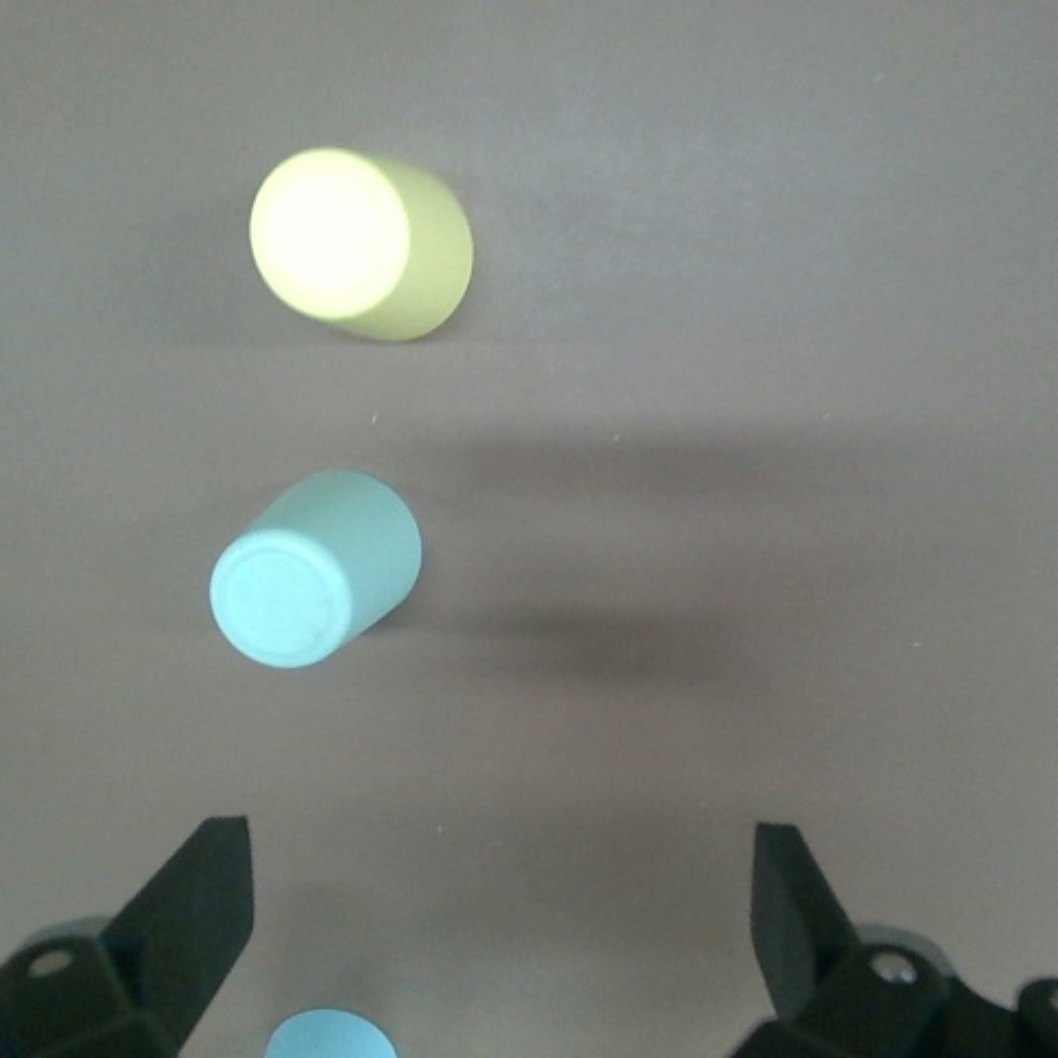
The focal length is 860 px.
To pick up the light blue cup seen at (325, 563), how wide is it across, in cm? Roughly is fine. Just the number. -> 6
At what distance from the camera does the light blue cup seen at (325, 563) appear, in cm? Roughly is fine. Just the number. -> 32
